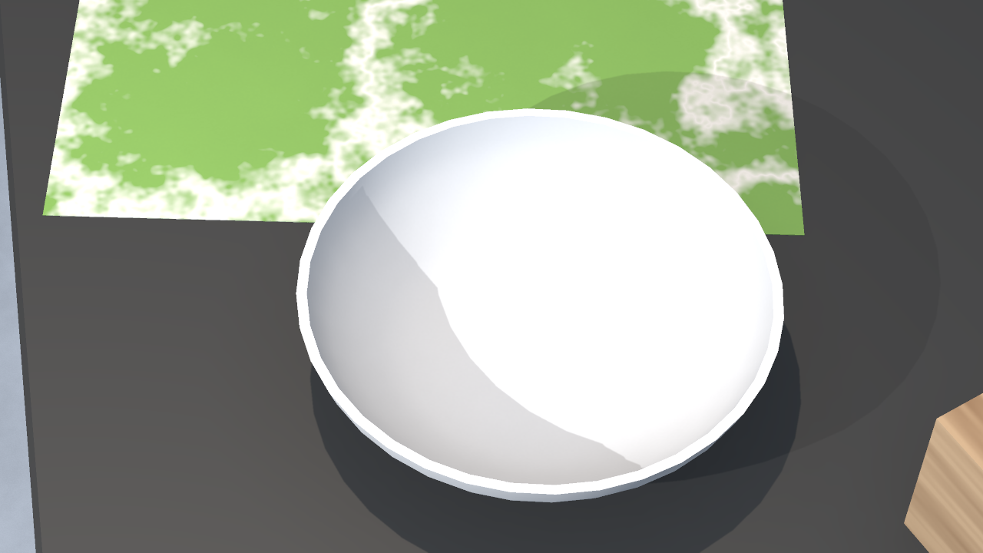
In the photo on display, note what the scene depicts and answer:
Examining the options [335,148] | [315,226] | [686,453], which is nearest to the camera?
[686,453]

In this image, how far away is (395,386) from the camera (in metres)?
0.668

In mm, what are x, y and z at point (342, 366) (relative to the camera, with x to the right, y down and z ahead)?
(-42, 26, 658)

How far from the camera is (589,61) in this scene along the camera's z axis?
0.761 meters

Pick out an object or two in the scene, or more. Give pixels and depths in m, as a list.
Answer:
- bowl (540,304): 0.692 m

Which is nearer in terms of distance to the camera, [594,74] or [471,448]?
[471,448]

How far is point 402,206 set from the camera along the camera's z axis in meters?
0.695

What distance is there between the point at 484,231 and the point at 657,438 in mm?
91

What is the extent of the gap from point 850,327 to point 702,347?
0.165 ft

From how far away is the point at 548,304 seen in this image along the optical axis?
692 millimetres

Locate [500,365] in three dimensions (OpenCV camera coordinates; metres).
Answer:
(0.003, 0.026, 0.678)

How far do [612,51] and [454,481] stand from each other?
0.654ft

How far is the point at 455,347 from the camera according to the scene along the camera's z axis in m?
0.682

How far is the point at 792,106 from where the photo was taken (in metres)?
0.751

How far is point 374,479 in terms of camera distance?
0.657 meters

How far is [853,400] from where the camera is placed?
0.679 meters

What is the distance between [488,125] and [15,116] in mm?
156

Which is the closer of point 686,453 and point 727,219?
point 686,453
